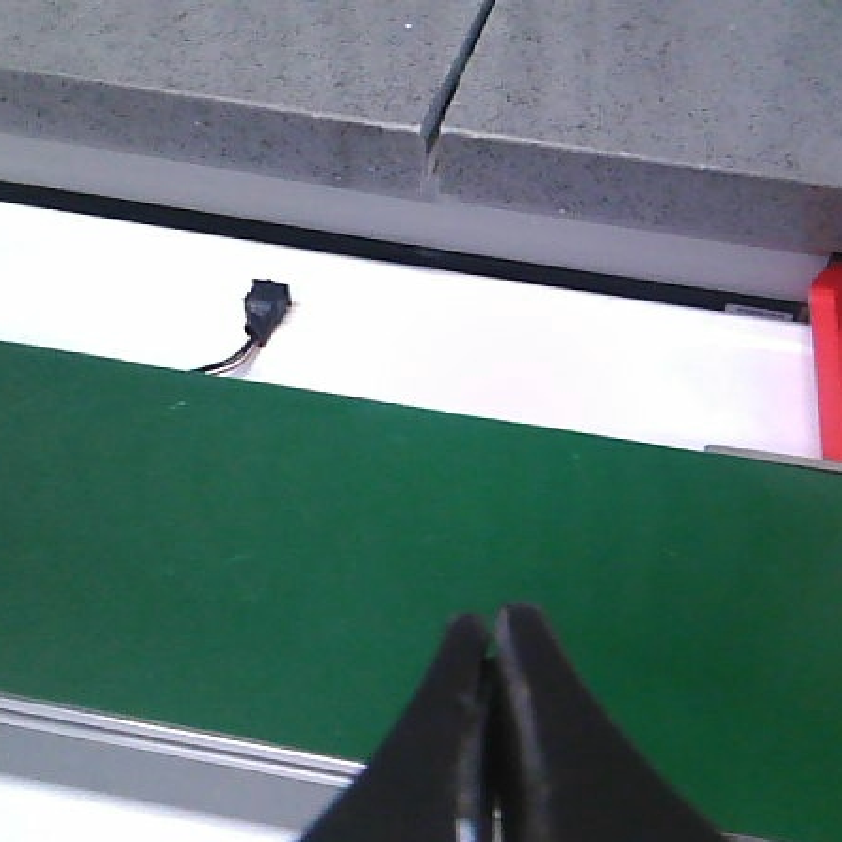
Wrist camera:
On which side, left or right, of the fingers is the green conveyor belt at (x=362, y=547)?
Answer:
left
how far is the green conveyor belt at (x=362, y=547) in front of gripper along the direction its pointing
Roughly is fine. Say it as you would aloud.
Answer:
twenty centimetres
